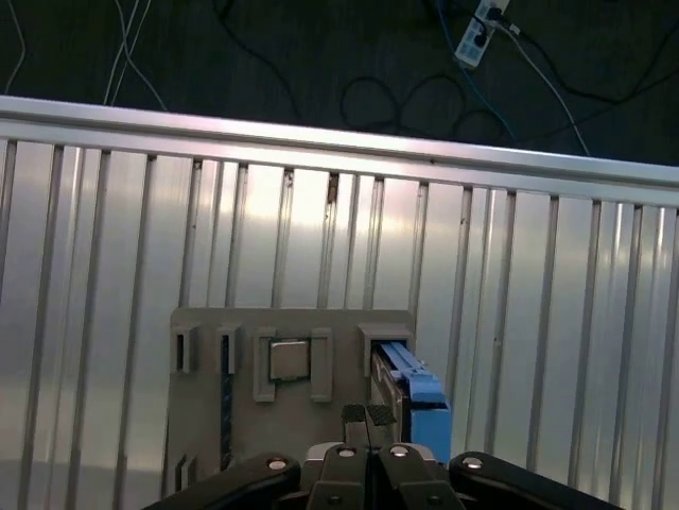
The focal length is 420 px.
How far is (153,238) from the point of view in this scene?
363mm

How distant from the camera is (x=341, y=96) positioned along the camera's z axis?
121.2 cm

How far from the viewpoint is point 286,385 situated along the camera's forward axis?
0.357 metres

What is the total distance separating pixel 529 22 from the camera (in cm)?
123.8

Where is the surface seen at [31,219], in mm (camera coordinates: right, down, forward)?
(-264, -36, 358)

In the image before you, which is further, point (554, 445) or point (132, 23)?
point (132, 23)

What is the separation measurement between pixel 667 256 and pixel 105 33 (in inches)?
56.20

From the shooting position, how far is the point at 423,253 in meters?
0.371

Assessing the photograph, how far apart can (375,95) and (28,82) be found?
999mm

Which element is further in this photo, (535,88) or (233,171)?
(535,88)

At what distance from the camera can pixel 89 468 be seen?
1.170ft

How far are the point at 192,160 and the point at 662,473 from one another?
0.506 metres

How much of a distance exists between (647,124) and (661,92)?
10.7cm

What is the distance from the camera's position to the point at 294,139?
14.45 inches

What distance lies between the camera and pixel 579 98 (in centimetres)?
124.7

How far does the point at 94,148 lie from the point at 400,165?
26.7cm

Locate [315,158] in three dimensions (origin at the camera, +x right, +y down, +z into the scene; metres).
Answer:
(-0.019, -0.090, 0.369)

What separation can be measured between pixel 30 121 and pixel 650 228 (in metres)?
0.562

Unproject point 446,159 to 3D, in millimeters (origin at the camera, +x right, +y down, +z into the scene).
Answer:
(97, -90, 375)

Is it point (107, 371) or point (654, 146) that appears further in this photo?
point (654, 146)

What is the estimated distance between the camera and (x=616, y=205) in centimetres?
38.0
